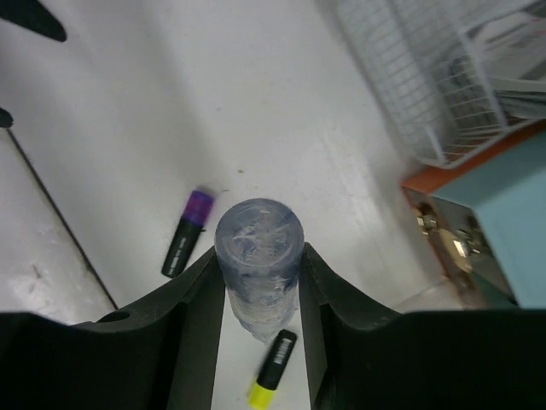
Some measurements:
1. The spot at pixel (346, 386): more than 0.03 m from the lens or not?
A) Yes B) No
A
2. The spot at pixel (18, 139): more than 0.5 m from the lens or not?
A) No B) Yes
A
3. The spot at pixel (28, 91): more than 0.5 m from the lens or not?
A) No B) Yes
A
